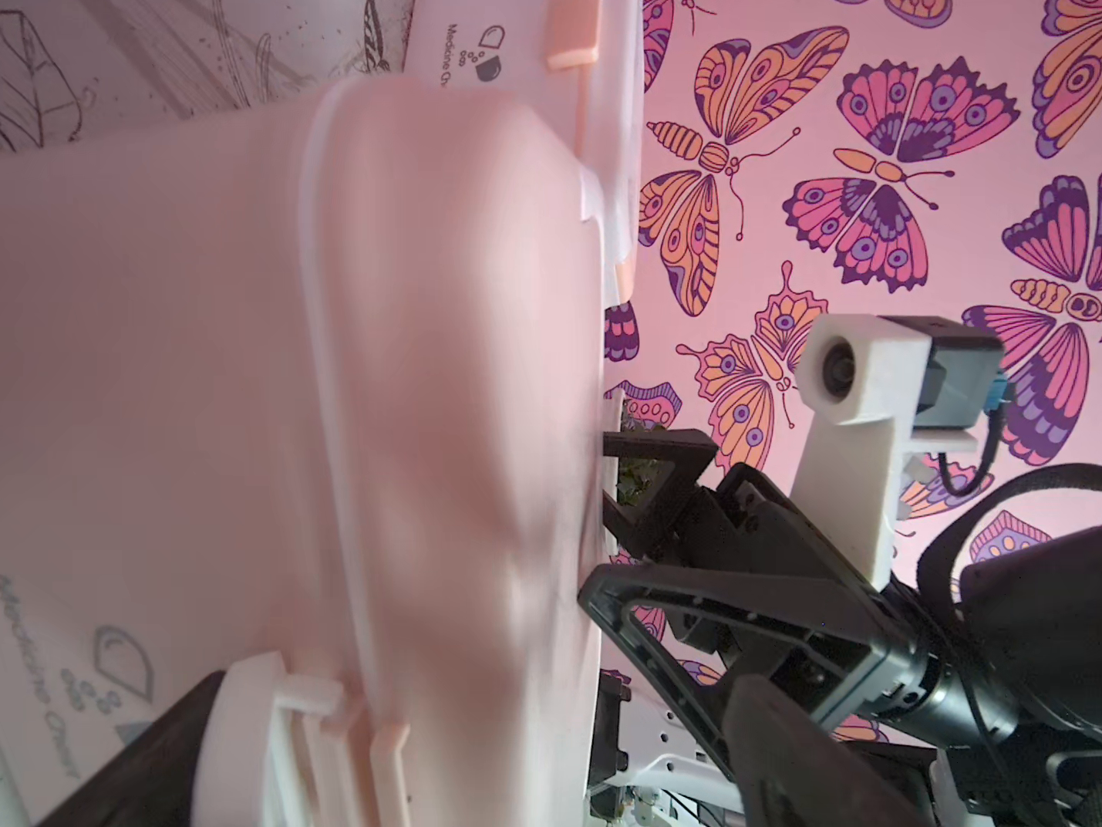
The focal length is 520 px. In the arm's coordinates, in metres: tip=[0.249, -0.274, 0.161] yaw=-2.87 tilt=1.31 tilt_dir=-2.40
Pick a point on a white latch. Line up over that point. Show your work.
White latch: at (274, 757)
Where the gripper would land: (87, 634)
Offset right in the picture ≈ -0.026 m, ignoring height (the point only appears right of the landing spot because of the viewpoint)
Offset up in the picture ≈ 0.002 m
Picture right, in the arm's axes = (cos(yaw), sin(yaw)) = (cos(-2.87), sin(-2.87)) = (-0.963, -0.268)
Picture up, in the arm's axes = (-sin(yaw), cos(yaw)) = (0.268, -0.963)
Move = offset right · picture right + offset up · picture up = -0.026 · (-0.963, -0.268) + 0.002 · (0.268, -0.963) = (0.026, 0.005) m
New position = tip + move = (0.249, -0.274) + (0.026, 0.005) = (0.275, -0.269) m
Distance to move = √(0.026² + 0.005²) = 0.026 m
Already lined up (within 0.02 m)? 0.026 ≥ 0.02, so no
